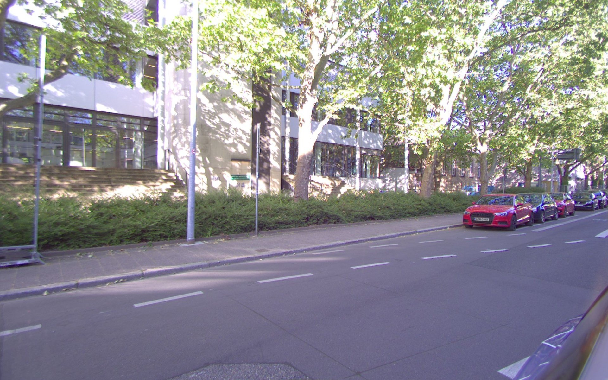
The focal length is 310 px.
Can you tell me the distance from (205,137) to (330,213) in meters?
8.75

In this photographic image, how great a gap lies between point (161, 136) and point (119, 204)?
8.89 meters

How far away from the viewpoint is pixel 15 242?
605 centimetres

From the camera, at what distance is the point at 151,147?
21.6 m

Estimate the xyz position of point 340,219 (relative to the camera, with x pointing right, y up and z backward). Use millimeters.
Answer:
(1544, -1228, -11967)

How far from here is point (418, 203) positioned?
1581 centimetres

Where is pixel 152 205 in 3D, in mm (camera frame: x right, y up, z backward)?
(-4158, -534, -8867)

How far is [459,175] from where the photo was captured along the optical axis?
5290 cm

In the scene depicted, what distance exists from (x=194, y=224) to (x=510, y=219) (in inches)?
443

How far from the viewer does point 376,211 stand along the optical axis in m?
13.3

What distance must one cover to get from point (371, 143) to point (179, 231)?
28.2 m

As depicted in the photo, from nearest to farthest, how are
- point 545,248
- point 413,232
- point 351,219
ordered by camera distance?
point 545,248 → point 413,232 → point 351,219

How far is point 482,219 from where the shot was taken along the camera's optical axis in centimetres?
1246

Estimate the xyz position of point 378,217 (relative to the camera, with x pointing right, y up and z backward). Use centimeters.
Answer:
(336, -126, -1340)

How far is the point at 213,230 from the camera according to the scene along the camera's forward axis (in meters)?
8.72

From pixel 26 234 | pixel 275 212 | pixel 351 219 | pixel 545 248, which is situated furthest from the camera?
pixel 351 219

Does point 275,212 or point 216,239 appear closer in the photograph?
point 216,239

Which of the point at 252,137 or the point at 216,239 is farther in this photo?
the point at 252,137

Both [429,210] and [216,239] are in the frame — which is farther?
[429,210]

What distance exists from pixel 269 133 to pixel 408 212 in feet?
30.7

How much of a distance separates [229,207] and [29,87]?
5.44 m

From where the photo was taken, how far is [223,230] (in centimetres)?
890

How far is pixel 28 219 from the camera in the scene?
6.37 m
